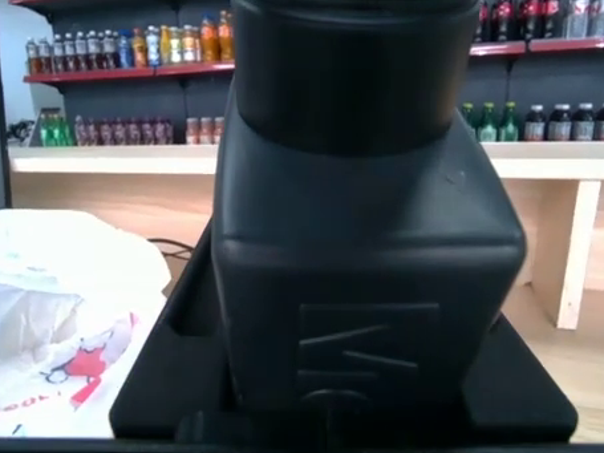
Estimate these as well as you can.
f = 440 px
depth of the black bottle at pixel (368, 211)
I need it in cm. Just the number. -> 5.5
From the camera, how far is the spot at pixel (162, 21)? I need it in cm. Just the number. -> 187.5
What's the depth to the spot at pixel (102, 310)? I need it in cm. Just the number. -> 41.9
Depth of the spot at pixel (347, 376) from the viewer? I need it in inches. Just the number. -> 2.6
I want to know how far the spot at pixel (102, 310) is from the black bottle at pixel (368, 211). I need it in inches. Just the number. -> 16.8
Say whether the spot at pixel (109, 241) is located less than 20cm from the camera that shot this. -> No
